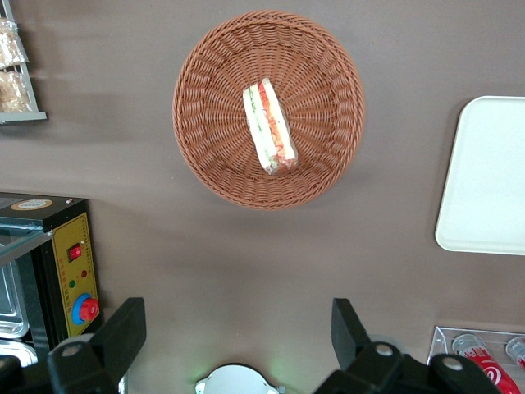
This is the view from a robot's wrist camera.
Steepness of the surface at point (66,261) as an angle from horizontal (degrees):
89
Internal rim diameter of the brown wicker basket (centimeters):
27.2
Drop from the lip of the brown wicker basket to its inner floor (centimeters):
4.3
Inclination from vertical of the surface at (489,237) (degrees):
90
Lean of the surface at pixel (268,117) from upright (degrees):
51
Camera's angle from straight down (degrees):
18
